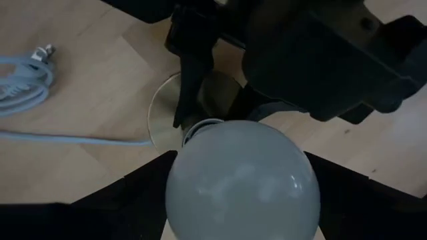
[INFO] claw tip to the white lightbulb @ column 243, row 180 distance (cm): 3.7
